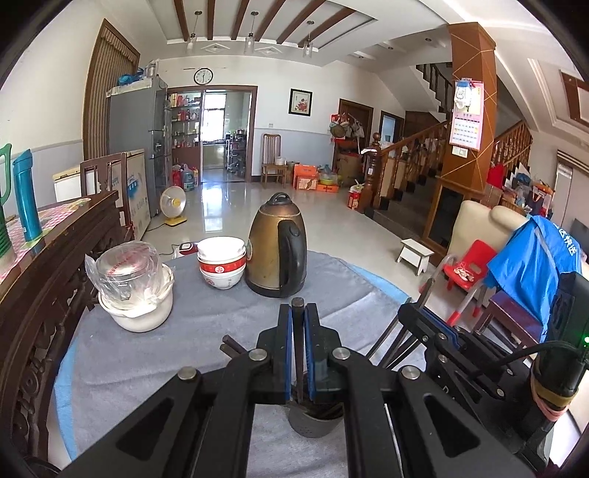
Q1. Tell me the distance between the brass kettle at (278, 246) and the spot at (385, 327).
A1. 12.1 in

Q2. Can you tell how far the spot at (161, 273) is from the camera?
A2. 15.9 in

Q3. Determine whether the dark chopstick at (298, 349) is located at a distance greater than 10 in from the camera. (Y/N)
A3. N

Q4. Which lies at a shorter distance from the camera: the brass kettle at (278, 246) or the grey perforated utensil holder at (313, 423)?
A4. the grey perforated utensil holder

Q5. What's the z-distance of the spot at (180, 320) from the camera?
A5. 17.0 in

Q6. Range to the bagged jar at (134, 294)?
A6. 13.0 in

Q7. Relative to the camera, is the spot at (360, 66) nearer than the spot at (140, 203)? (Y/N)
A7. N

